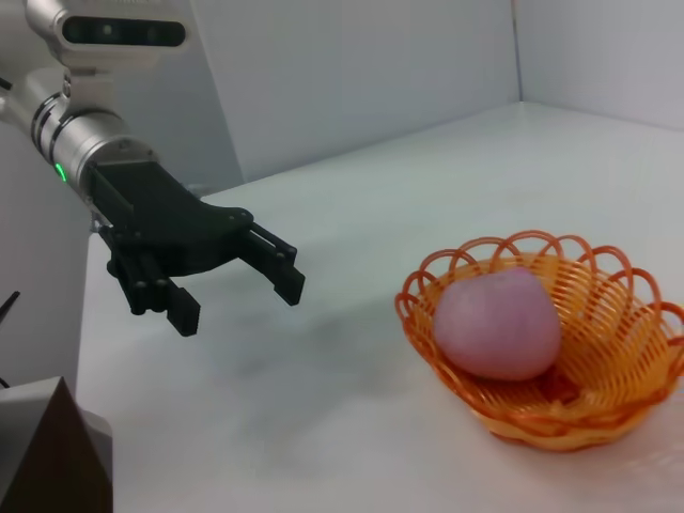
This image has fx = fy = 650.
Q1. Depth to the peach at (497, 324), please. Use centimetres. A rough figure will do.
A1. 30

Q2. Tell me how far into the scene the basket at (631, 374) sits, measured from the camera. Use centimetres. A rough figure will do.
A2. 30

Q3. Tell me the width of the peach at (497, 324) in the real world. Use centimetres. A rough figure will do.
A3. 6

